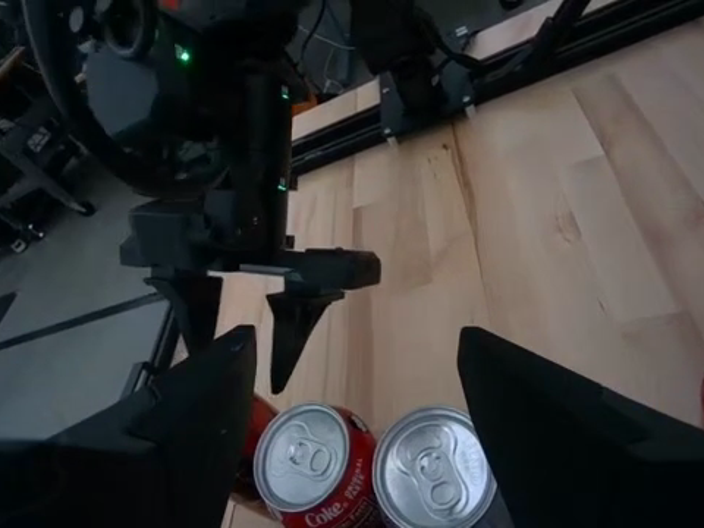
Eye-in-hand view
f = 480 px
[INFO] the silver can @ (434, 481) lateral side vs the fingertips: right
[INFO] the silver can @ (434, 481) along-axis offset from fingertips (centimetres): 5.7
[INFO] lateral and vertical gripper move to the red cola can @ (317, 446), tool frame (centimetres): 1.1 to the left, then 10.5 down
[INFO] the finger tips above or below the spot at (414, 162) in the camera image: below
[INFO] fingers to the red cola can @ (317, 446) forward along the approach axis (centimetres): 9.1
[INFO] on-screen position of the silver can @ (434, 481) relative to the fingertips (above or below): below
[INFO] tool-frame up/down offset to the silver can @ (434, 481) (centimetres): 9.4 down
